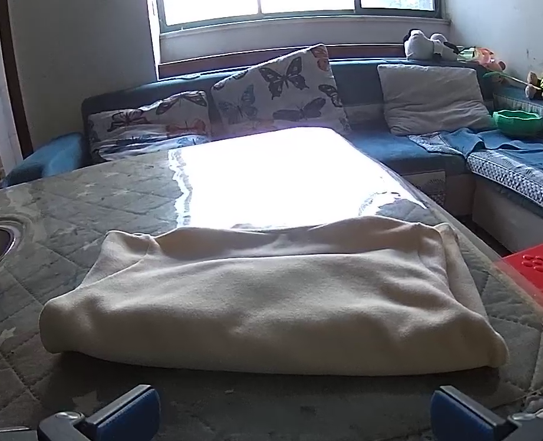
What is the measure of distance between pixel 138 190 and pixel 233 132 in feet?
5.22

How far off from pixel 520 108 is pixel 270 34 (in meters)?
1.66

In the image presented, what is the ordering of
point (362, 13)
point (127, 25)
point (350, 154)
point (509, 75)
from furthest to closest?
point (362, 13) > point (509, 75) > point (127, 25) > point (350, 154)

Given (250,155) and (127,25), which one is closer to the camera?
(250,155)

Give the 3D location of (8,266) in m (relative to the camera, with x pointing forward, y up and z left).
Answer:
(0.417, -0.040, 0.289)

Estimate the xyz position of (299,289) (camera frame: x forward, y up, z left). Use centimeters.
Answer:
(26.6, -4.2, -1.7)

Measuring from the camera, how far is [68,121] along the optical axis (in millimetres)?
2215

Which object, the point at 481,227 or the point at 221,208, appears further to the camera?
the point at 481,227

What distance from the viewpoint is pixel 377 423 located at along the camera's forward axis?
0.629 ft

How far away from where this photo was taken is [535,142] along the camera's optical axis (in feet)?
5.94

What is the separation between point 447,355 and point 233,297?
130 millimetres

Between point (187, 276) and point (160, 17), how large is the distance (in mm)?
2963

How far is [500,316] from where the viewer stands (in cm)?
25.5

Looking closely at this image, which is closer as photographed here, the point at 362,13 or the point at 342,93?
the point at 342,93

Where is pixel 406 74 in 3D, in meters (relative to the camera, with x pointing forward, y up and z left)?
(2.210, 0.810, -0.712)

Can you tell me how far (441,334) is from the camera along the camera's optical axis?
0.705ft

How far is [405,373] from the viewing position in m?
0.22

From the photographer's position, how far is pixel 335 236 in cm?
33.6

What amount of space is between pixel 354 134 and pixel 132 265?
1.97 m

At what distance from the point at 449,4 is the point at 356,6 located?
0.71 meters

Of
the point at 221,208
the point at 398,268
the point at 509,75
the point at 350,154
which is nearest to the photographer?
the point at 398,268

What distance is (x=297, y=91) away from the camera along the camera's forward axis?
2.12 m

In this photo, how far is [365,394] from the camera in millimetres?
210
